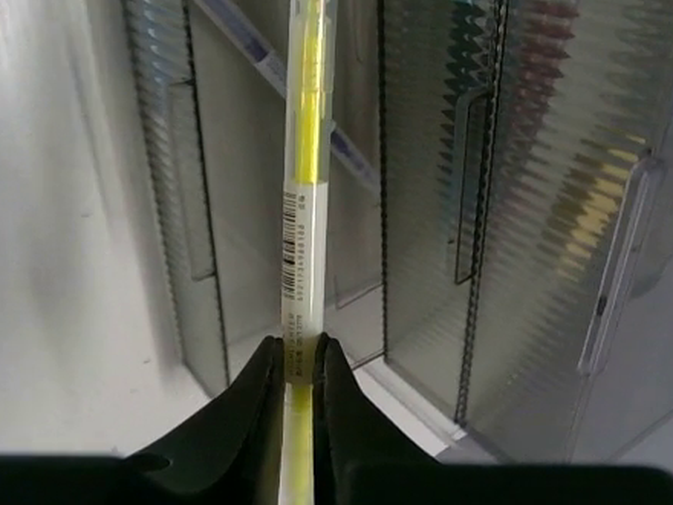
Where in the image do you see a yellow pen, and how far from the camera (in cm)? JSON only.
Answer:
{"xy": [308, 175], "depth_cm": 12.8}

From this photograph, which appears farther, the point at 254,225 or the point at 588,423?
the point at 254,225

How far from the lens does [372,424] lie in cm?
8.6

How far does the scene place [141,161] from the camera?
0.234 m

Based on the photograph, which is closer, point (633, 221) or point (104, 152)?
point (633, 221)

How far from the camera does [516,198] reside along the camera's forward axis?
0.181 meters

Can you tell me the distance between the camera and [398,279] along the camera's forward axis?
10.02 inches

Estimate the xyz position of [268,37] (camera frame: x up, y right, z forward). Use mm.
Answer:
(85, -27, 241)

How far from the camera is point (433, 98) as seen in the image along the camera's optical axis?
194 millimetres

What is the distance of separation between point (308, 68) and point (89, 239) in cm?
14.7

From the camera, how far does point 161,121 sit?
216 mm

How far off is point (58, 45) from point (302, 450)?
0.154 m

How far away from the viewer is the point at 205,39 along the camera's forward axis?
226 mm

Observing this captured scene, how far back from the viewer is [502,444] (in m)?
0.242

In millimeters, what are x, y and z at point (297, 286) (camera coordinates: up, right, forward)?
(-8, -9, 134)

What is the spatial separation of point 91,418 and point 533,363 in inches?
7.83

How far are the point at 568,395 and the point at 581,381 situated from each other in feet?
0.034

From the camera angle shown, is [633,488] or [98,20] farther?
[98,20]
